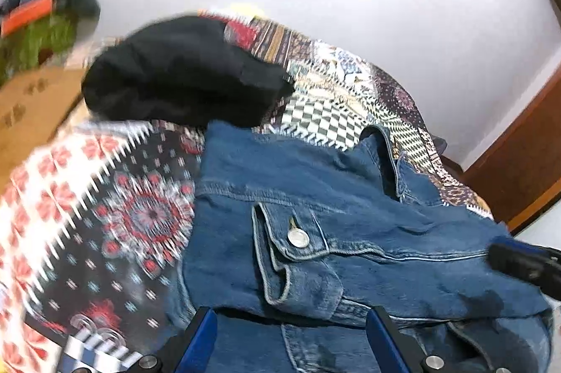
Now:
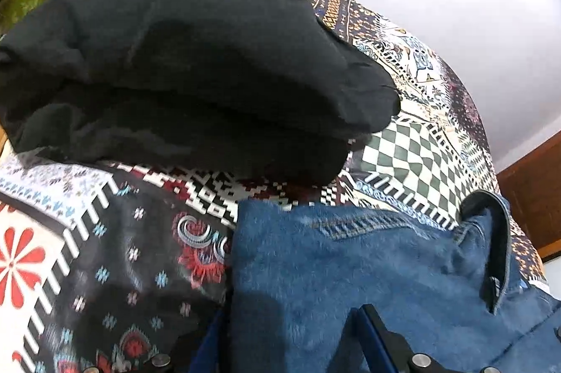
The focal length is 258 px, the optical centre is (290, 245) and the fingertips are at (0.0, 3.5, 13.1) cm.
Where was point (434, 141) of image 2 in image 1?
[336, 109]
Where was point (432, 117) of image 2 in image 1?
[341, 98]
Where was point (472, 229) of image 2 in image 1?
[359, 146]
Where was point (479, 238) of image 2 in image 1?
[364, 149]
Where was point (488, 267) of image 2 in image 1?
[382, 172]
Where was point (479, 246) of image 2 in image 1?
[366, 154]
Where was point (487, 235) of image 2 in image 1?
[372, 149]
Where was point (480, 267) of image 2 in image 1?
[374, 169]
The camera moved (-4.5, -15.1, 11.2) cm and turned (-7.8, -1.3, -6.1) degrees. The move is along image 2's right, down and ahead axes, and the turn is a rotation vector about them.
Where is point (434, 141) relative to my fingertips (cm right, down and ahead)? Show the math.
Same point in image 1: (336, 109)
Lens distortion: too large to triangulate
Depth by eye ~ 22.5 cm
Right of the camera ~ 15.2 cm
Down from the camera ~ -11.0 cm
Offset = (right, down, depth) - fingertips = (15.2, -11.0, 22.5) - (0.0, 3.5, 13.1) = (15.2, -14.5, 9.4) cm
Between the fingers? no
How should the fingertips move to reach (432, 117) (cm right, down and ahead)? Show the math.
Same point in image 1: (341, 98)
Lens distortion: too large to triangulate
Depth by eye ~ 23.5 cm
Right of the camera ~ 16.1 cm
Down from the camera ~ -14.7 cm
Offset = (right, down, depth) - fingertips = (16.1, -14.7, 23.5) - (0.0, 3.5, 13.1) = (16.1, -18.2, 10.4) cm
Between the fingers? no
